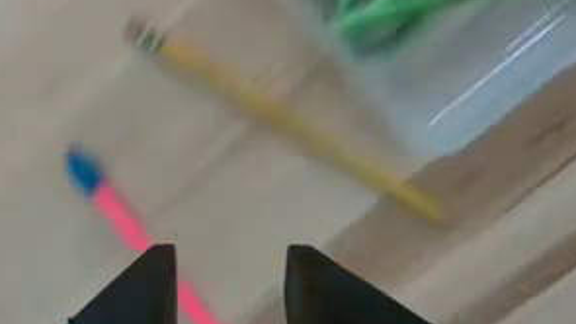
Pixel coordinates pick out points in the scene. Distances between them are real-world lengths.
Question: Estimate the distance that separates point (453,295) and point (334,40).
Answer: 14.4 cm

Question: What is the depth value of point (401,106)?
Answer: 32.3 cm

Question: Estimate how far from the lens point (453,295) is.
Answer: 34.0 cm

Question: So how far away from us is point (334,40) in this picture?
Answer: 31.7 cm

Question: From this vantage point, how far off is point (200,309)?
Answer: 33.5 cm

